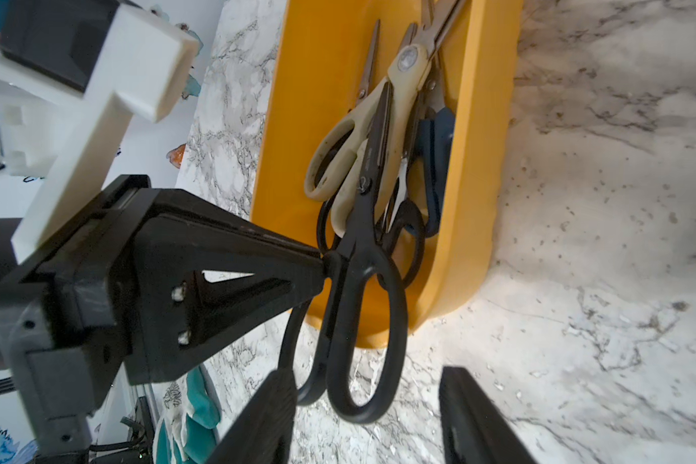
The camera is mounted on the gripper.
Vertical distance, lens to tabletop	18.0cm
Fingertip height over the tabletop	10.6cm
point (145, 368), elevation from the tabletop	14.0cm
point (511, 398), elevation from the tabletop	0.0cm
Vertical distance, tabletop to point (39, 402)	16.9cm
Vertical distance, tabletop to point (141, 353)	14.2cm
